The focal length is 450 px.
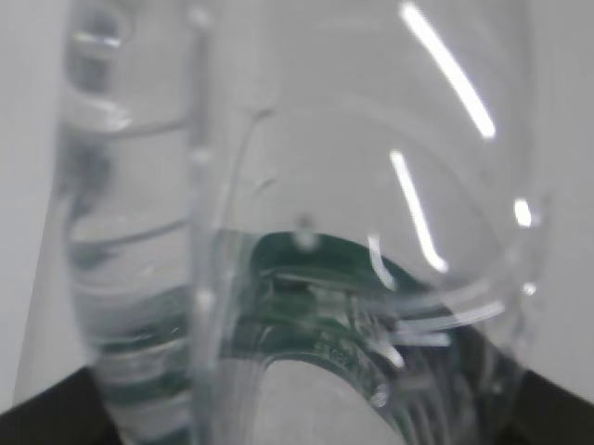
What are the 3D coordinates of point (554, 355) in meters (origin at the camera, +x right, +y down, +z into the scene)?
(0.186, 0.109, 0.335)

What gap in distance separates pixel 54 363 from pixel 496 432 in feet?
1.480

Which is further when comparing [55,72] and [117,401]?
[55,72]

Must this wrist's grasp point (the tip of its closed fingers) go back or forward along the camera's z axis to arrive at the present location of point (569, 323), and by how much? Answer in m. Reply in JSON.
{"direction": "forward", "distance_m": 0.209}

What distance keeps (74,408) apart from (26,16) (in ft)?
1.453

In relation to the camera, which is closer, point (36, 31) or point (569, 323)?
point (569, 323)

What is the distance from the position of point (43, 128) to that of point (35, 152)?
0.027 m

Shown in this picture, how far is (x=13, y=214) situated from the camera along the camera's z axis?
0.400 meters

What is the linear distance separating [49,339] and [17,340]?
2.6 cm

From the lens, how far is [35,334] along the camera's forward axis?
0.426 metres

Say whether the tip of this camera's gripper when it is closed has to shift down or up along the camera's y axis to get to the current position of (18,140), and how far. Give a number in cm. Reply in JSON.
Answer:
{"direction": "up", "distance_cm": 8.3}

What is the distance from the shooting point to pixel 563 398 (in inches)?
2.77

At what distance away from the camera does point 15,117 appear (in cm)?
39.6

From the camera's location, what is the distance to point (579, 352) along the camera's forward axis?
0.327 meters

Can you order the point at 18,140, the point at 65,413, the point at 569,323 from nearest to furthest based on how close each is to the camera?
the point at 65,413
the point at 569,323
the point at 18,140

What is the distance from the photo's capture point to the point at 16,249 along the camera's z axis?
40.4 cm

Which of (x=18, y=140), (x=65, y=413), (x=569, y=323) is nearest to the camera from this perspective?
(x=65, y=413)

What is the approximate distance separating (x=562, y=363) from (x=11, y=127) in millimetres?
478

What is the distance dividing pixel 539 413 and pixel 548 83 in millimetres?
349

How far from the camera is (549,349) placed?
1.099 feet

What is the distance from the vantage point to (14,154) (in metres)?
0.398

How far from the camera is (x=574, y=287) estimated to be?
1.085ft

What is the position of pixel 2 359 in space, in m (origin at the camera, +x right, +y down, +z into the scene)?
(-0.253, 0.131, 0.390)

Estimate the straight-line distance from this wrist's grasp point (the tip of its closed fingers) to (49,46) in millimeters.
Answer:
446

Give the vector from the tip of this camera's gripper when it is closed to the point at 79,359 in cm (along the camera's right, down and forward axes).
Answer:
(-20.1, 11.6, 30.1)

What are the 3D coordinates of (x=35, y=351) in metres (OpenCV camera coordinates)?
(-0.243, 0.135, 0.423)

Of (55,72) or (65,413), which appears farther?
(55,72)
